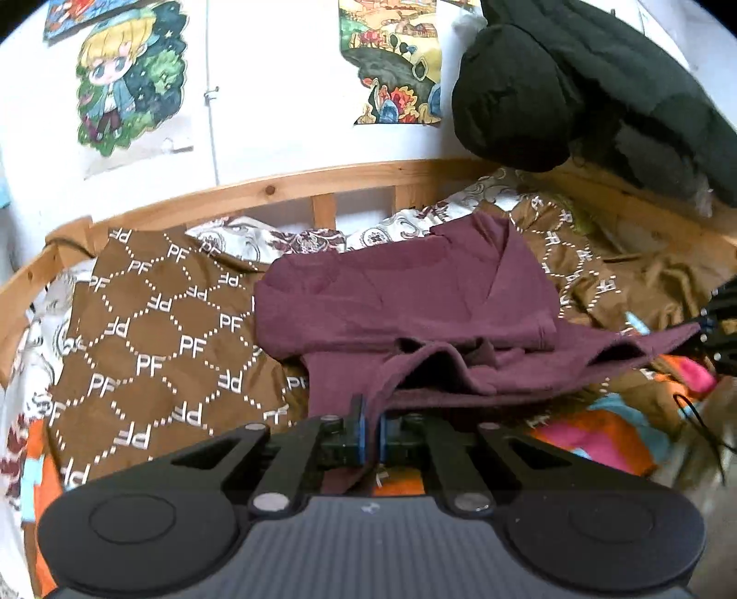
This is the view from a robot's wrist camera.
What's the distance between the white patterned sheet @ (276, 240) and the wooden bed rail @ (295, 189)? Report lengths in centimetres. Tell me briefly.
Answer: ~11.4 cm
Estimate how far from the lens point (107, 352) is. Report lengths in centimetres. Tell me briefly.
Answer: Depth: 30.6 cm.
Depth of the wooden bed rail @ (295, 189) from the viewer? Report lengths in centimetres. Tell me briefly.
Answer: Depth: 65.2 cm.
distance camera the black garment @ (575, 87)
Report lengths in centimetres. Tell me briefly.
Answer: Maybe 42.7 cm.
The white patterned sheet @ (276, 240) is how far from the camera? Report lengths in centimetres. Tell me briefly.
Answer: Maybe 65.1 cm.
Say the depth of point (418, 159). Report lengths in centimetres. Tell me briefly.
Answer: 74.1 cm from the camera.
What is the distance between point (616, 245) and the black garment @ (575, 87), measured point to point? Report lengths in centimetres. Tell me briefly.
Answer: roughly 36.8 cm
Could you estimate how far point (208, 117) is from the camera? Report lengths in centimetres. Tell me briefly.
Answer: 57.9 cm from the camera.
